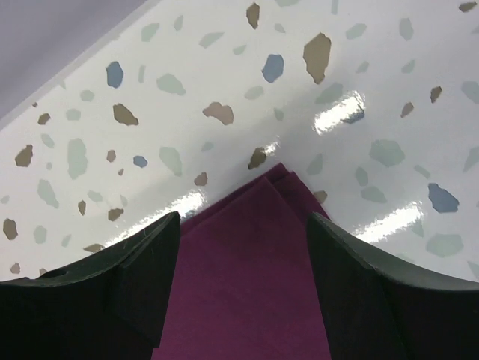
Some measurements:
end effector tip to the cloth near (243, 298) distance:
2.9 in
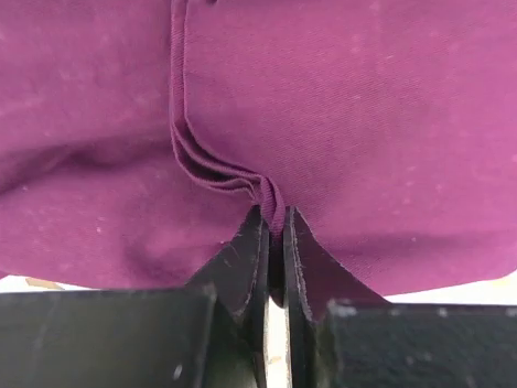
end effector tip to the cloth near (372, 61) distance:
2.4 in
